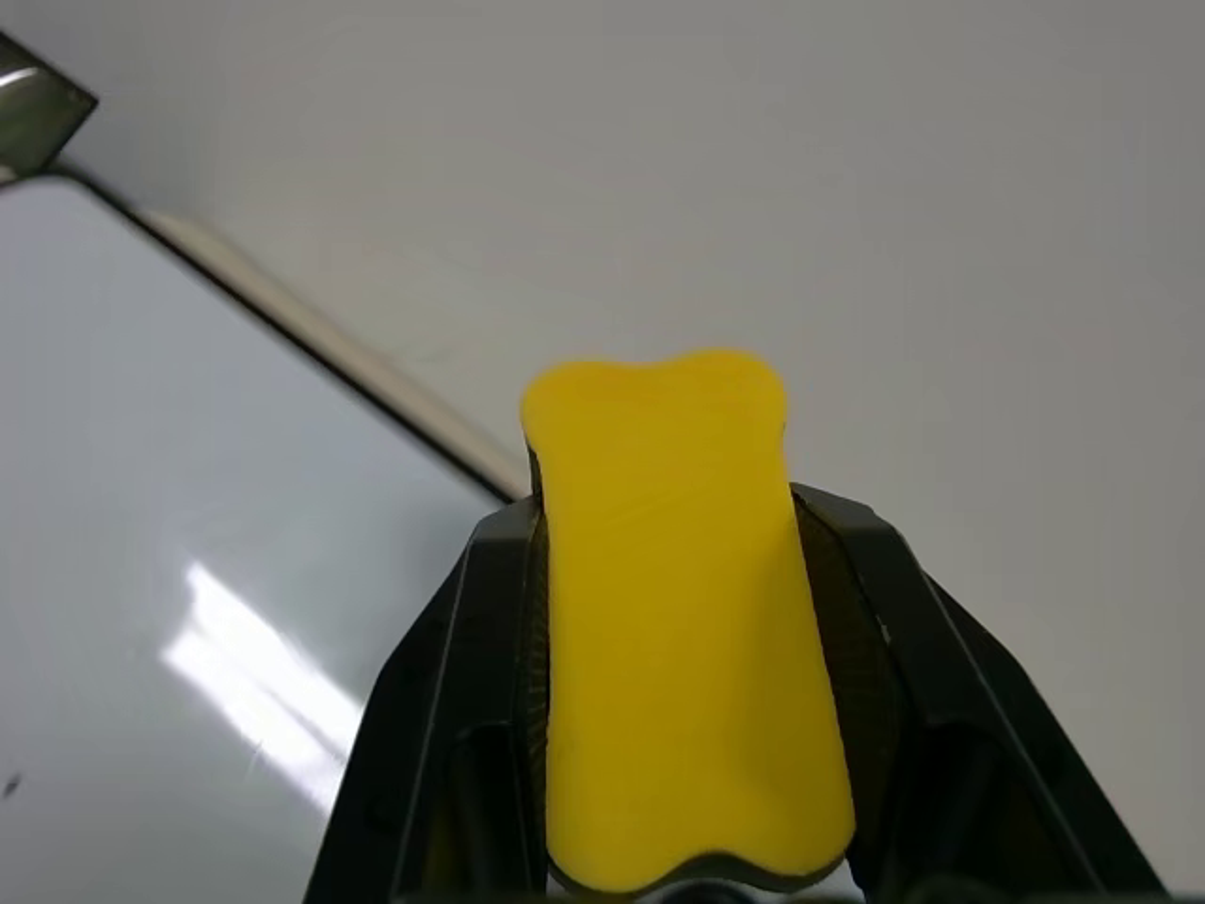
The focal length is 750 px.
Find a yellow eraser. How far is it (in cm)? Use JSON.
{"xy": [697, 739], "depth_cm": 7.7}
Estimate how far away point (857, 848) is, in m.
0.069
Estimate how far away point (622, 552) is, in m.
0.087
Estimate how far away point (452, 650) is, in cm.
6.6
